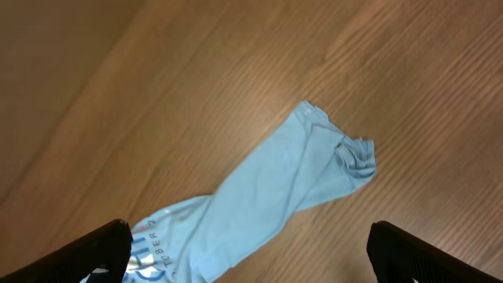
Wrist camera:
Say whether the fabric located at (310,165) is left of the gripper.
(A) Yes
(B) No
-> (B)
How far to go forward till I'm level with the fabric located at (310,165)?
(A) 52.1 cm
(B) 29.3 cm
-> (B)
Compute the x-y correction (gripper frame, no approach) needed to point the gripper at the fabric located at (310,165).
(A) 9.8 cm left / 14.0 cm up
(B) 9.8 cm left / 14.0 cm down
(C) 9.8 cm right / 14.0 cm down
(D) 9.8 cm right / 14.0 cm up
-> (C)
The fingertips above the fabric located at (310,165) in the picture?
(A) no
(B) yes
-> (A)
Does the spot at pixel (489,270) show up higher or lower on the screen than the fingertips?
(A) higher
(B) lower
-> (B)
